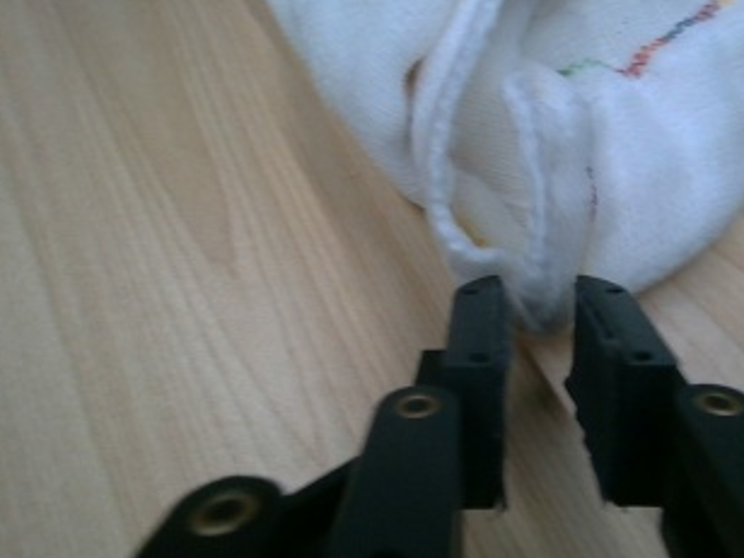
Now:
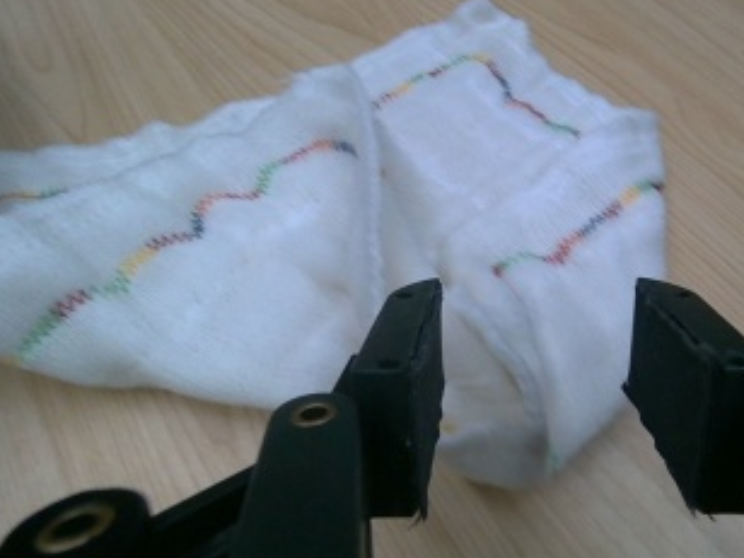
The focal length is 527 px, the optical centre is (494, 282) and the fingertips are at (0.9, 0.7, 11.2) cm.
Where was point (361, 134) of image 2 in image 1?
out of view
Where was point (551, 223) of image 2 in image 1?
[627, 28]
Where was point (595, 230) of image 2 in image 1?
[683, 34]
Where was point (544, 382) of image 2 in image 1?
[583, 218]
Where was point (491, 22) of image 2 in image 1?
out of view
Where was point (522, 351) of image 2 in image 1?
[564, 175]
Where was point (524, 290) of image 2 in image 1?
[592, 97]
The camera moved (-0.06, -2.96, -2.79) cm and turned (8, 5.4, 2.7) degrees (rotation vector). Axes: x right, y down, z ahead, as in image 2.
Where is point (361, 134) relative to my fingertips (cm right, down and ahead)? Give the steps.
Same point in image 1: out of view, so can't triangulate
Depth ≈ 18.7 cm
Right of the camera = (x − centre x) × depth ÷ focal length = (361 − 494) × 18.7 ÷ 527 = -4.7 cm
Down from the camera = (y − centre y) × depth ÷ focal length = (134 − 282) × 18.7 ÷ 527 = -5.3 cm
From the fingertips = (right, down, depth) − fingertips = (-4.7, -5.3, 18.7) − (0.9, 0.7, 11.2) = (-5.6, -6.0, 7.5) cm
Between the fingers? no
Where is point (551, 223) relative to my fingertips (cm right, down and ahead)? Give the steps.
Same point in image 1: (627, 28)
Lens distortion: small
Without the rotation = (627, 28) rotated by (-8, -5.4, -2.7) degrees = (560, 113)
Parallax in y = 113 − 223 = -110 px
Pixels from centre = 113 − 282 = -169 px
Depth = (focal length × move down − pixels from centre × move ahead) ÷ parallax = (527 × (-2.96) − (-169) × (-2.79)) ÷ (-110) = (-1559.92 − 471.51) ÷ (-110) = -2031.43 ÷ (-110) = 18.5 cm
Right of the camera = (x − centre x) × depth ÷ focal length = (551 − 494) × 18.5 ÷ 527 = 2.0 cm
Down from the camera = (y − centre y) × depth ÷ focal length = (223 − 282) × 18.5 ÷ 527 = -2.1 cm
From the fingertips = (right, down, depth) − fingertips = (2.0, -2.1, 18.5) − (0.9, 0.7, 11.2) = (1.1, -2.8, 7.3) cm
Between the fingers? no
